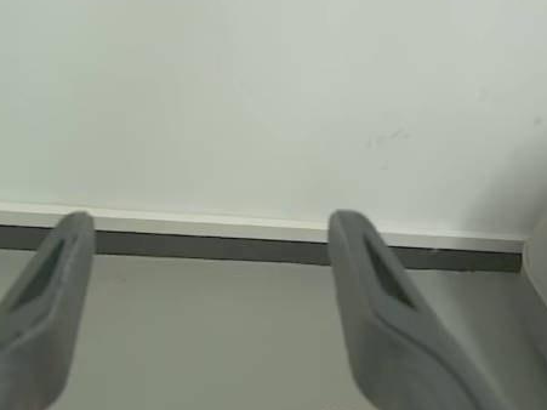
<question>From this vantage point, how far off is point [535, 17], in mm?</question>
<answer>635 mm</answer>
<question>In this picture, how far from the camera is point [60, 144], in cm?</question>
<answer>58.9 cm</answer>
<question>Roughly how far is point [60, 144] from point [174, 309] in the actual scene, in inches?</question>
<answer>8.6 in</answer>
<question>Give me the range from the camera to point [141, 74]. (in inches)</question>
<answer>22.2 in</answer>
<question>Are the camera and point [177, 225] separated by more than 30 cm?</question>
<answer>yep</answer>
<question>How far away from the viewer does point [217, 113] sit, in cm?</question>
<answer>61.3 cm</answer>
